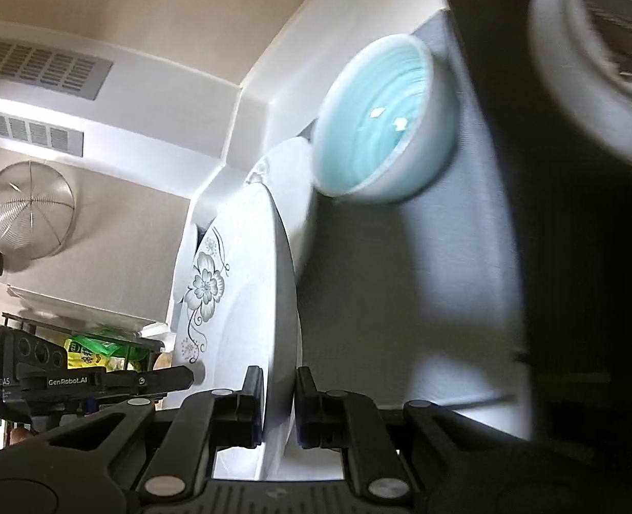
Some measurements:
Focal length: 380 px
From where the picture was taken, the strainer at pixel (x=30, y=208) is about 44.2 cm away.
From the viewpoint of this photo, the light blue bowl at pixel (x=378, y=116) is 27.1 cm away.
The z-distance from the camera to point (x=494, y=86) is 19.9 cm.
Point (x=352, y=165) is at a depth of 27.8 cm.
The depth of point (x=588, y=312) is 12.7 cm.
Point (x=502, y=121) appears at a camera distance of 19.0 cm.
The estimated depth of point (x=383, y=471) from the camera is 5.9 cm.
